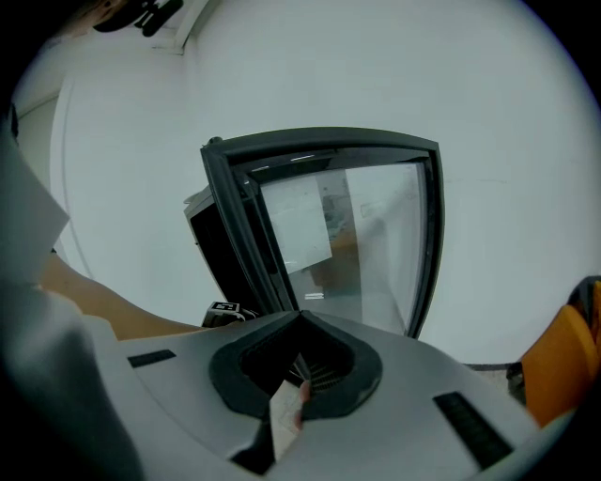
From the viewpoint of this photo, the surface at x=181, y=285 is 72.5 centimeters away.
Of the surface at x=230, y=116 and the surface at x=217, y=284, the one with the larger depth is the surface at x=230, y=116.
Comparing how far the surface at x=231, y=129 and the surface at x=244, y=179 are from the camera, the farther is the surface at x=231, y=129.
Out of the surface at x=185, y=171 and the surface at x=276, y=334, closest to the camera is the surface at x=276, y=334.
